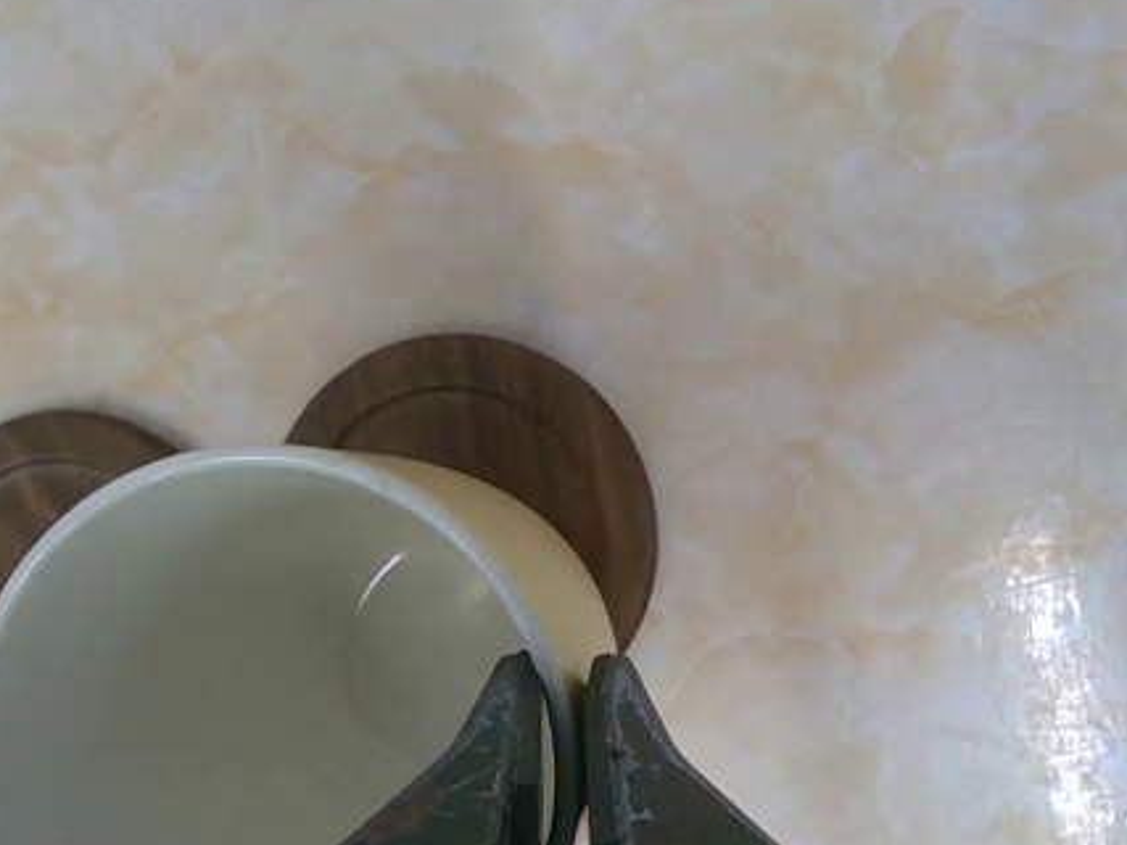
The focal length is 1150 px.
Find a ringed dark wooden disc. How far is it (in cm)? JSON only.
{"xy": [457, 402], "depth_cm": 25.4}
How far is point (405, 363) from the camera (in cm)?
25.4
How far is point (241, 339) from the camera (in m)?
0.26
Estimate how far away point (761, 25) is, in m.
0.24
